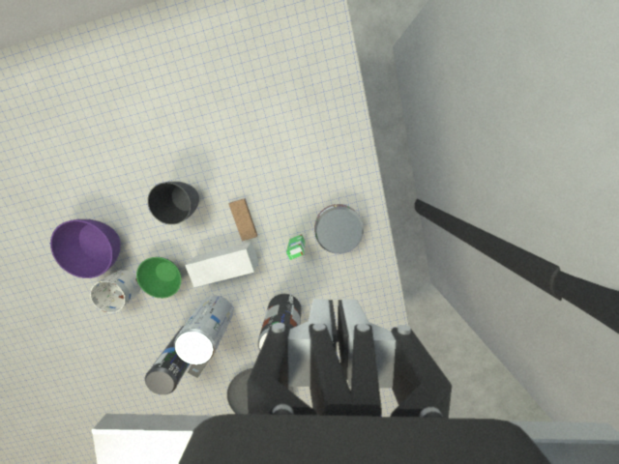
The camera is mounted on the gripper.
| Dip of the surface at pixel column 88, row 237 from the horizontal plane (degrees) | 0° |
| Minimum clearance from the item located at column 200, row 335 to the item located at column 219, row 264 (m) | 0.04 m |
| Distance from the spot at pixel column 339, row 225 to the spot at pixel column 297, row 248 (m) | 0.09 m |
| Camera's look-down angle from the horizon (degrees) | 75° |
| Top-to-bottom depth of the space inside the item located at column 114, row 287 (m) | 0.05 m |
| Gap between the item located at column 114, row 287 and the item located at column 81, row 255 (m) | 0.01 m |
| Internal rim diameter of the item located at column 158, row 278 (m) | 0.08 m |
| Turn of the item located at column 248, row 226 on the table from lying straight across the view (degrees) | 74° |
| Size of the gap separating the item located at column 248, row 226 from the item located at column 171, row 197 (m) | 0.05 m |
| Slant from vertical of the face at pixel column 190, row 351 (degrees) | 90° |
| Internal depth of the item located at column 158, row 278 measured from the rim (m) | 0.03 m |
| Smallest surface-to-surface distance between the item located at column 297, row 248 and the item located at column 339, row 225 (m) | 0.02 m |
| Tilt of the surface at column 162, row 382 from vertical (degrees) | 90° |
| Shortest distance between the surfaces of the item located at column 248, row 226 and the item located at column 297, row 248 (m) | 0.06 m |
